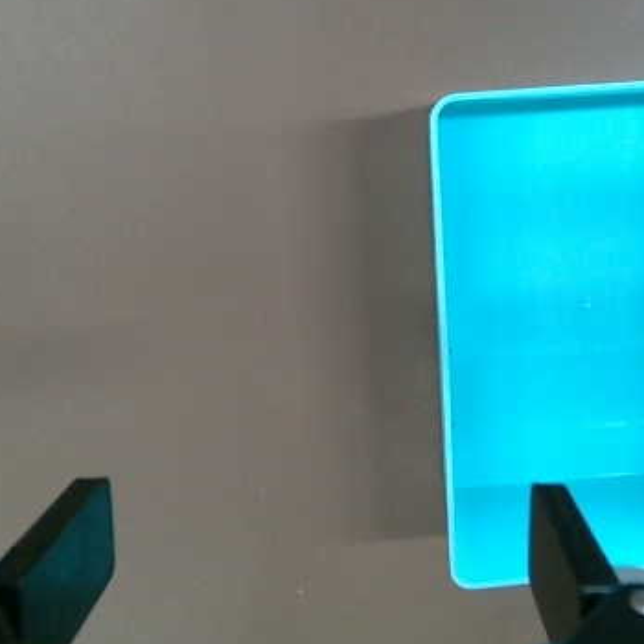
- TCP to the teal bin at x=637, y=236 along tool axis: 358 millimetres
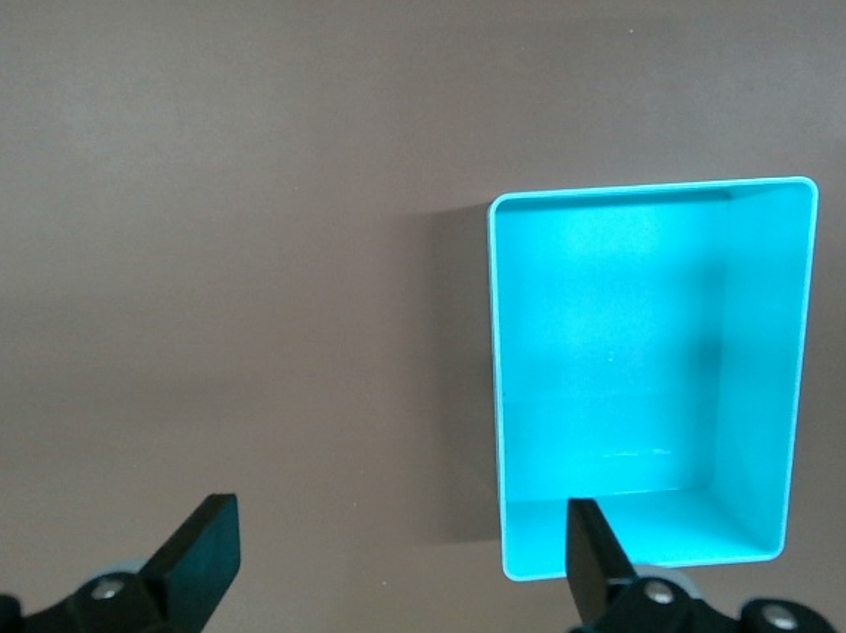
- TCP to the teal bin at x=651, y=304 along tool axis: 361 millimetres
